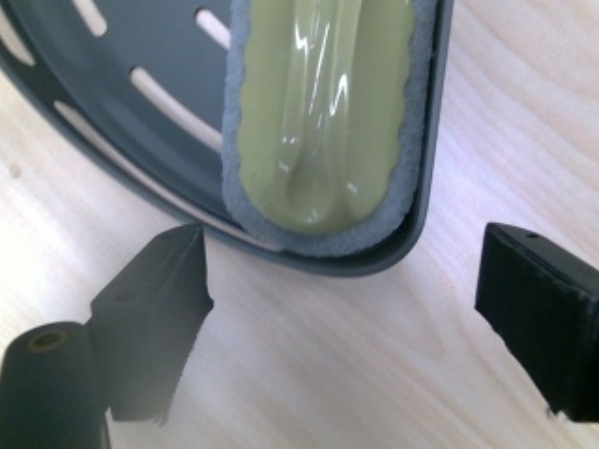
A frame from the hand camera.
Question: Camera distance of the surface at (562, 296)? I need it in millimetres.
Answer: 71 millimetres.

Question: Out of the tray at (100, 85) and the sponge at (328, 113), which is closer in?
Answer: The sponge.

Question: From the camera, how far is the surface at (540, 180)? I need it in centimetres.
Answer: 18.0 centimetres.

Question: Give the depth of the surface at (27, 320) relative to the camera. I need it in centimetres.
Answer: 20.7 centimetres.

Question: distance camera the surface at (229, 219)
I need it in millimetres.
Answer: 192 millimetres.

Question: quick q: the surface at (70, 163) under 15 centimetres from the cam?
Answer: No.

